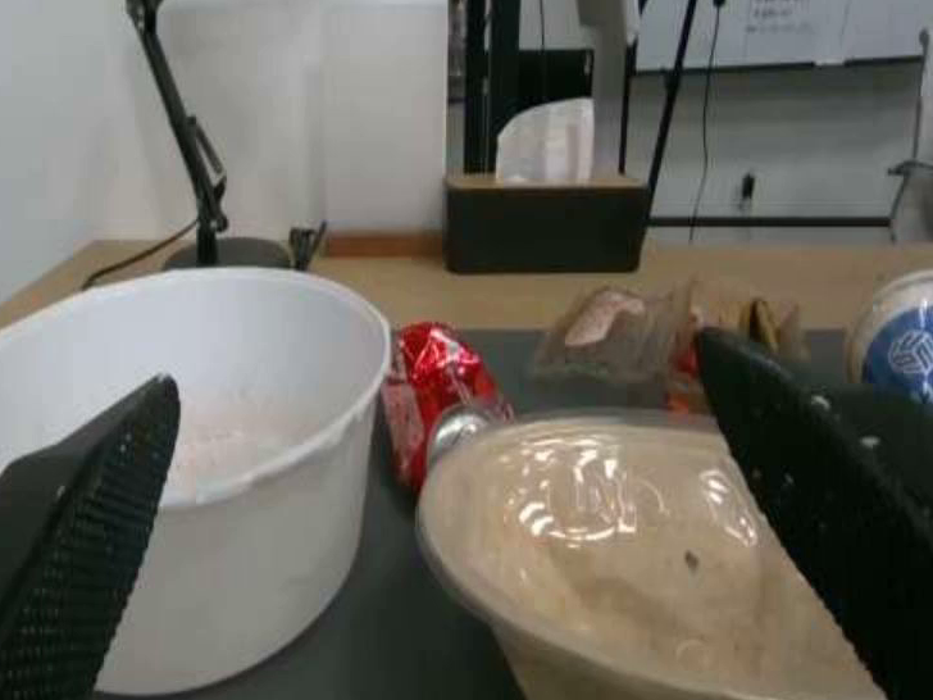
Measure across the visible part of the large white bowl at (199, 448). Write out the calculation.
Actual size ~ 22.0 cm
Endpoints: (84, 294), (320, 609)
Apparent size = sqrt((320 - 84)**2 + (609 - 294)**2) = 394 px
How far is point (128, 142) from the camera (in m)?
0.836
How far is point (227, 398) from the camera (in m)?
0.451
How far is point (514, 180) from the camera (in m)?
0.730
